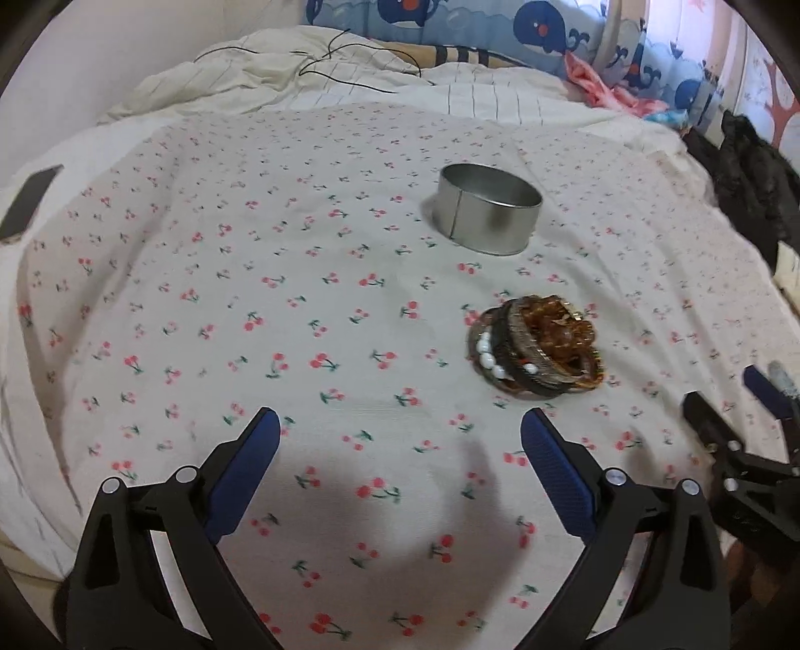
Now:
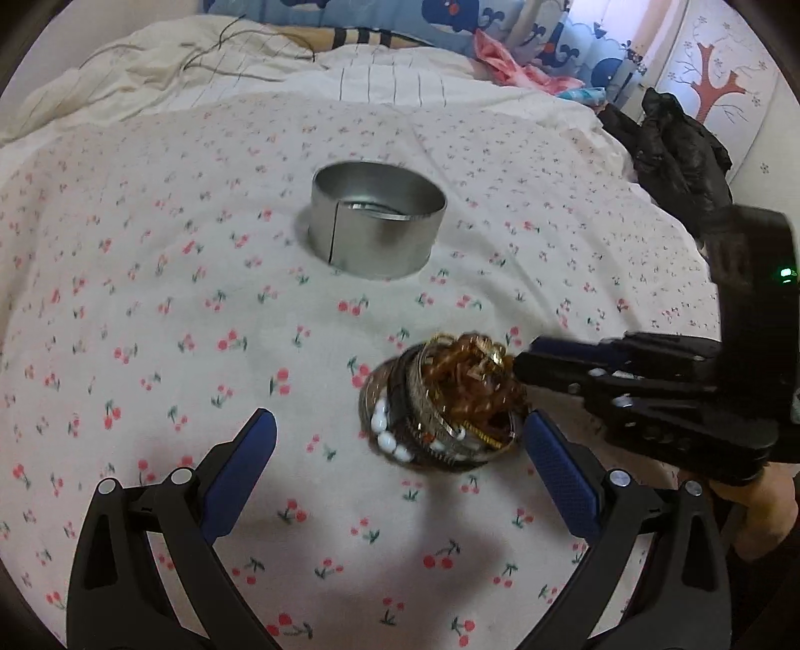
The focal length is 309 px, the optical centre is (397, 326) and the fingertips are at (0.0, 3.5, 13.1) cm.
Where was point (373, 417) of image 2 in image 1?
[479, 343]
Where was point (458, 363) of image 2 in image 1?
[545, 315]
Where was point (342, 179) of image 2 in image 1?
[461, 177]
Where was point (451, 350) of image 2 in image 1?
[541, 303]
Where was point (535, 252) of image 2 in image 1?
[615, 251]
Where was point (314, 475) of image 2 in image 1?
[429, 377]
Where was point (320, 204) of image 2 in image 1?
[446, 191]
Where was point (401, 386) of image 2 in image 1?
[504, 321]
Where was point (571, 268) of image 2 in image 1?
[644, 269]
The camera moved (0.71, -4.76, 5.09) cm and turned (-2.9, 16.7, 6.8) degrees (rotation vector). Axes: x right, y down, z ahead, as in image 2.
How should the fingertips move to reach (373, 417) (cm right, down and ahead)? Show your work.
Same point in image 1: (479, 343)
Lens distortion: small
With the camera's turn undone = (479, 343) rotated by (2.9, -16.7, -6.8) degrees = (388, 323)
Disparity in y = 323 − 417 = -94 px
Pixels from centre = 323 − 326 = -3 px
Depth = (focal length × move down − pixels from centre × move ahead) ÷ disparity = (309 × (-4.76) − (-3) × 5.09) ÷ (-94) = (-1470.84 − (-15.27)) ÷ (-94) = -1455.57 ÷ (-94) = 15.5 cm
Right of the camera ≈ -1.2 cm
Down from the camera ≈ 4.7 cm
From the fingertips = (right, down, depth) − fingertips = (-1.2, 4.7, 15.5) − (0.0, 3.5, 13.1) = (-1.2, 1.2, 2.4) cm
Between the fingers? no
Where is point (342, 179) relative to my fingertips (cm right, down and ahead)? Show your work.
Same point in image 1: (461, 177)
Lens distortion: too large to triangulate
Estimated depth ≈ 23.0 cm
Right of the camera ≈ -4.5 cm
Down from the camera ≈ -12.0 cm
From the fingertips = (right, down, depth) − fingertips = (-4.5, -12.0, 23.0) − (0.0, 3.5, 13.1) = (-4.5, -15.5, 9.9) cm
Between the fingers? no
